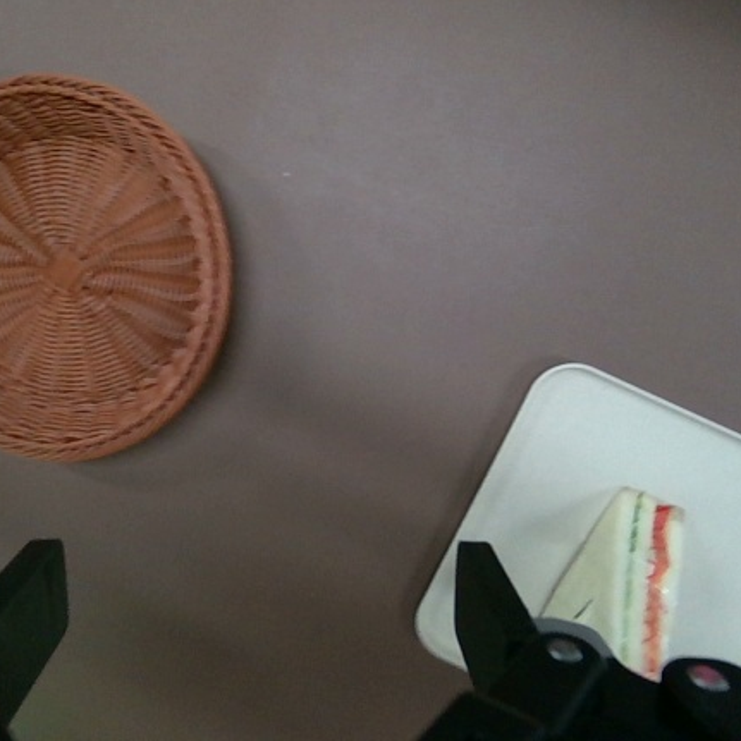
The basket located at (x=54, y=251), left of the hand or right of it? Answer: Left
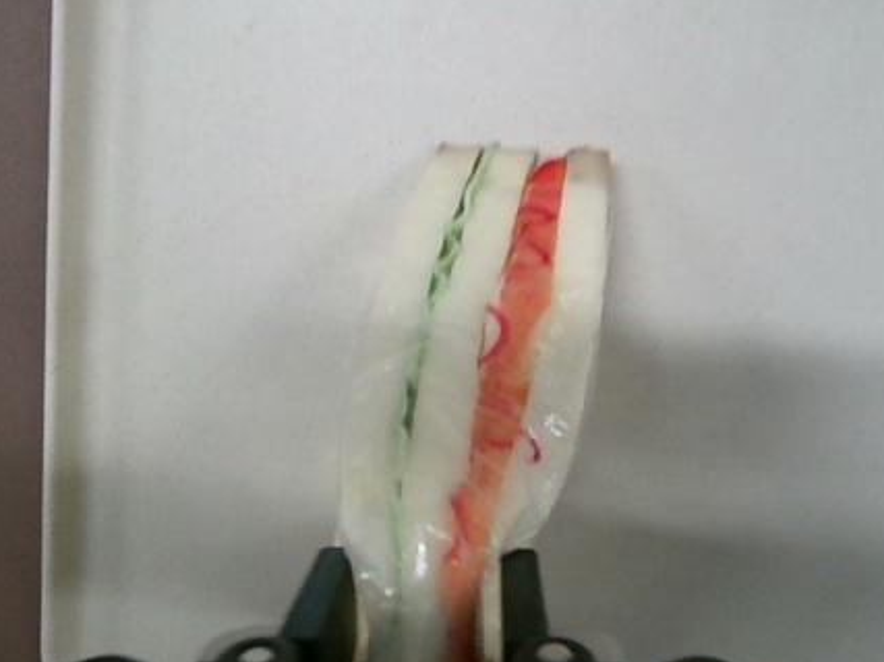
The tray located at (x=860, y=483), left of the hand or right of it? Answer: Right
